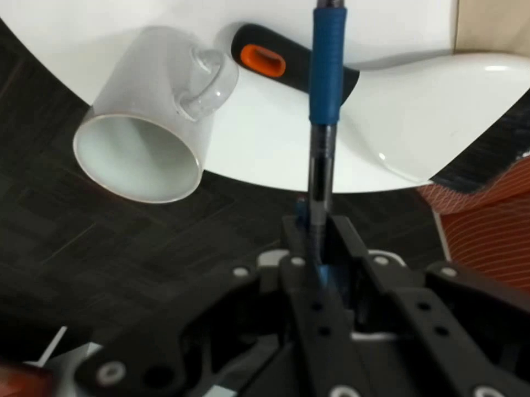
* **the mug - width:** 8.3 centimetres.
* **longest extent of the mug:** 13.9 centimetres.
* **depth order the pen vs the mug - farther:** The mug.
